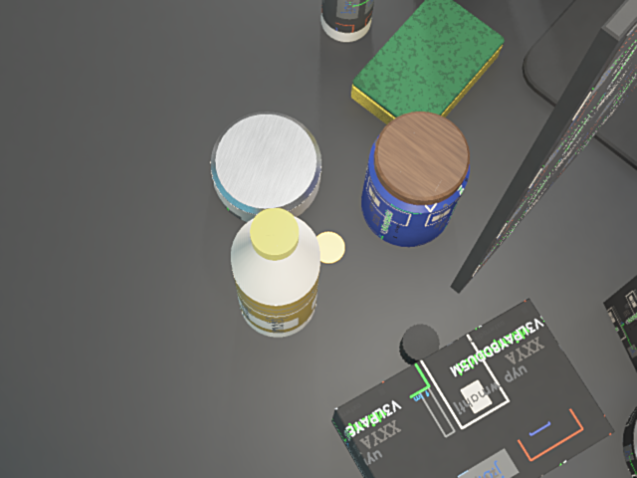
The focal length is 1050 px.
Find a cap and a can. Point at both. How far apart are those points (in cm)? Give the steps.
Cap: pixel (418, 343), depth ≈ 77.3 cm
Can: pixel (266, 165), depth ≈ 80.0 cm
Offset in the image plane ≈ 17.4 cm
Depth offset = 80.0 - 77.3 = 2.7 cm
Straight-line distance = sqrt(offset in the image plane^2 + depth offset^2) = sqrt(17.4^2 + 2.7^2) = 17.6 cm
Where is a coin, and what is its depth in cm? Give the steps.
Position in the image: (330, 247)
Edge pixels: (329, 232), (334, 262)
Apparent span = sqrt((334 - 329)^2 + (262 - 232)^2) = 30 px
Physical span ≈ 2.4 cm
Depth = focal length * physical span / apparent span = 1050 * 2.4 / 30 = 84.0 cm
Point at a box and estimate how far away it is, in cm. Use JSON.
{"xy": [477, 408], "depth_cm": 71.7}
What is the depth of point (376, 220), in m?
0.788
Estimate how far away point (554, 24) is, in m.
0.870
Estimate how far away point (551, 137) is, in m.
0.468
